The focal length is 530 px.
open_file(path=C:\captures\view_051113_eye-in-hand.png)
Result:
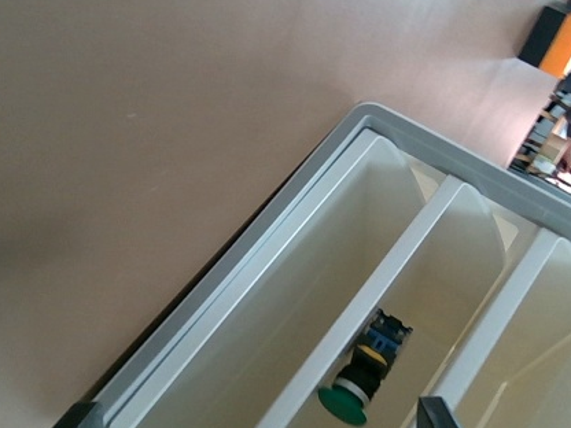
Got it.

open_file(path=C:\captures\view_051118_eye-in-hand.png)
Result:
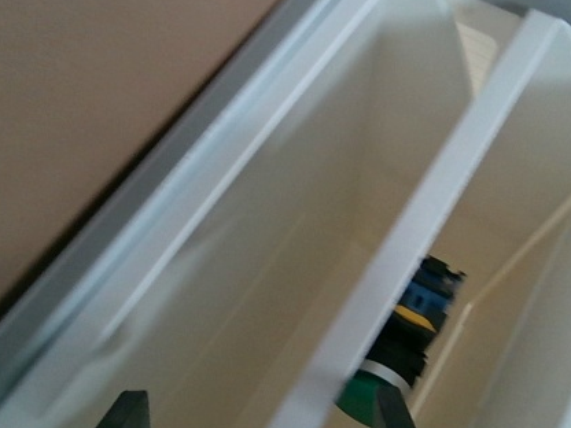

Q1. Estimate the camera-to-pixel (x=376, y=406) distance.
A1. Approximately 14.5 cm.

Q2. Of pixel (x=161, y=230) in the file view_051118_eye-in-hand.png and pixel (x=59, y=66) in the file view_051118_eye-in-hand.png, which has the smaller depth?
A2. Pixel (x=59, y=66) in the file view_051118_eye-in-hand.png is nearer the lens.

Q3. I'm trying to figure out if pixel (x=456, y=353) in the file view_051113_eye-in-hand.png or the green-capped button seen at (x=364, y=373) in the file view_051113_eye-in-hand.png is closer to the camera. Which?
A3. Pixel (x=456, y=353) in the file view_051113_eye-in-hand.png is closest.

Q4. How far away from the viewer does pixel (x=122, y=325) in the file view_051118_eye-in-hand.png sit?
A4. 17.0 cm from the camera.

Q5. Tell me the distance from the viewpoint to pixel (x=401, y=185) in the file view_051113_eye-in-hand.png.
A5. About 38.7 cm.

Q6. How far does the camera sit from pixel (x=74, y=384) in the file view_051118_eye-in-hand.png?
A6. It's roughly 16.1 cm from the lens.

